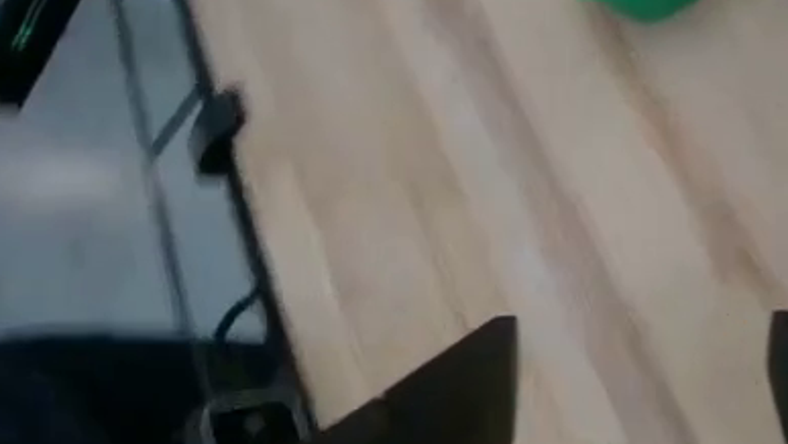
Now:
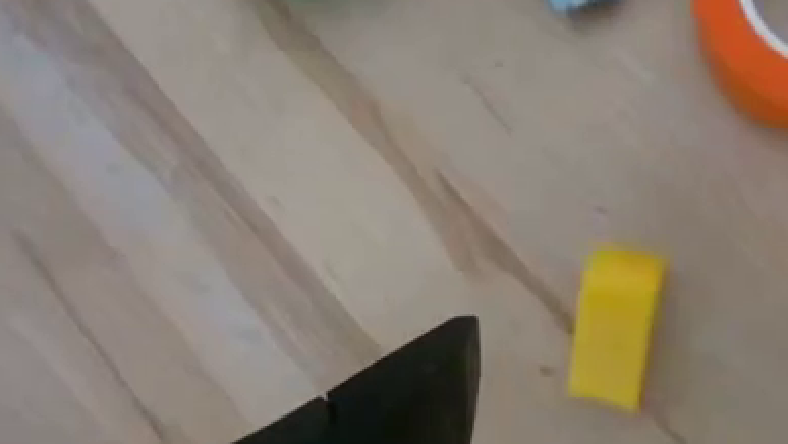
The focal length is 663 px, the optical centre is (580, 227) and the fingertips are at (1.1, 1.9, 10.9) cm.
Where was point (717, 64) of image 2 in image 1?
out of view
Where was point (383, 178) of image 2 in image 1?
[668, 188]
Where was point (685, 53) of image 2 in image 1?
out of view
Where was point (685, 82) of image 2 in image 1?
out of view
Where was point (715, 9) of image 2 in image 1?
out of view
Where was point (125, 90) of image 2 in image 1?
[494, 86]
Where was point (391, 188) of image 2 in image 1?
[673, 198]
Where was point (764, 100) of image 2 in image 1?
out of view
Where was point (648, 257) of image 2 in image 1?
out of view
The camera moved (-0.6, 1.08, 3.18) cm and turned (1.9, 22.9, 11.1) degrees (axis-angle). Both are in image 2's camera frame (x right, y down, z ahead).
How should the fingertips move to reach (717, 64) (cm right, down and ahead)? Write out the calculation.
Match in image 1: out of view, so can't triangulate
Depth by eye: about 15.2 cm
Right of the camera = (x - centre x) * depth / focal length = (717 - 580) * 15.2 / 663 = 3.1 cm
Down from the camera = (y - centre y) * depth / focal length = (64 - 227) * 15.2 / 663 = -3.7 cm
Offset = (right, down, depth) - fingertips = (3.1, -3.7, 15.2) - (1.1, 1.9, 10.9) = (2.0, -5.6, 4.3) cm
Would closing now pinch that exact spot? no
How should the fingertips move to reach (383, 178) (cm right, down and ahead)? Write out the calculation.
Match in image 1: (668, 188)
Lens distortion: small
With the camera's turn undone = (668, 188) rotated by (-1.9, -22.9, -11.1) degrees = (392, 219)
Shift in y = 219 - 178 = 41 px
Pixels from centre = 219 - 227 = -8 px
Depth = (focal length * move down - pixels from centre * move ahead) / shift = (663 * 1.08 - (-8) * 3.18) / 41 = (716.04 - (-25.44)) / 41 = 741.48 / 41 = 18.1 cm
Right of the camera = (x - centre x) * depth / focal length = (383 - 580) * 18.1 / 663 = -5.4 cm
Down from the camera = (y - centre y) * depth / focal length = (178 - 227) * 18.1 / 663 = -1.3 cm
Offset = (right, down, depth) - fingertips = (-5.4, -1.3, 18.1) - (1.1, 1.9, 10.9) = (-6.5, -3.2, 7.2) cm
Would closing now pinch that exact spot? no
